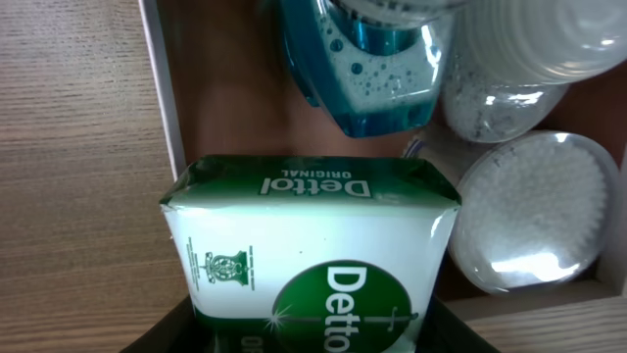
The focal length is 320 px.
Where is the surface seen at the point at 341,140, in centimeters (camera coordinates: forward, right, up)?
(20.7, 1.8, 2.4)

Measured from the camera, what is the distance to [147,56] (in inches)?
7.26

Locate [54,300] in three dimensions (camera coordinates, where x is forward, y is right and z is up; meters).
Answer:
(0.221, -0.182, -0.087)

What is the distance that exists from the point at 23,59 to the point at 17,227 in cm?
10.7

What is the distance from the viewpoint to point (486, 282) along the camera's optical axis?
0.492ft

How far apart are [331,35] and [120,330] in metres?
0.265

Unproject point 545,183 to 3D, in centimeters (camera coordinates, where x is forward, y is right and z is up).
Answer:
(14.0, 10.3, -0.3)

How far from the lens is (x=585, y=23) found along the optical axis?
0.071 meters

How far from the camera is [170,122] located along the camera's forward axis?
112mm

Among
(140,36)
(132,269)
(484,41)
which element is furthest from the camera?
(132,269)

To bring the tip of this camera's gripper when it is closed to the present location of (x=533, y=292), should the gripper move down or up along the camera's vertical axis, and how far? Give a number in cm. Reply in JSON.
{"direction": "down", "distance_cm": 2.2}

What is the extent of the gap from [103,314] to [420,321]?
24.7cm

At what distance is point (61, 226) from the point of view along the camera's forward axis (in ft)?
0.678

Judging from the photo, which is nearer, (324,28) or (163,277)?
(324,28)

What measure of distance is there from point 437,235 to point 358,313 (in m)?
0.023

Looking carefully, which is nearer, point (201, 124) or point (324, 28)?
point (324, 28)

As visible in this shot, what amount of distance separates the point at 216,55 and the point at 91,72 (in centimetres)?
7.3

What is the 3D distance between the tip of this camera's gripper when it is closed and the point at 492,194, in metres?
0.095

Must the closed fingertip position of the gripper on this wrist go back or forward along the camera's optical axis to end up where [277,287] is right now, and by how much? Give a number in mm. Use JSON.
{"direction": "back", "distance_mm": 33}

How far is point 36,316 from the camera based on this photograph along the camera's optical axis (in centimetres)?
22.3

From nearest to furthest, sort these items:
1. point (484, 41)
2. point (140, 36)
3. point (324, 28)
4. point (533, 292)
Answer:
1. point (324, 28)
2. point (484, 41)
3. point (533, 292)
4. point (140, 36)

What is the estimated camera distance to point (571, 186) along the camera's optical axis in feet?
0.466

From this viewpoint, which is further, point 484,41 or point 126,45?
point 126,45

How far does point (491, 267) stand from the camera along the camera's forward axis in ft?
0.494

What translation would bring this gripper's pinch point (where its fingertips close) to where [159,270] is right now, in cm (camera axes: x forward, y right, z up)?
(12.7, -10.8, -3.2)

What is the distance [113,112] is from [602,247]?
0.272 meters

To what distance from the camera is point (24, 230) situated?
205 mm
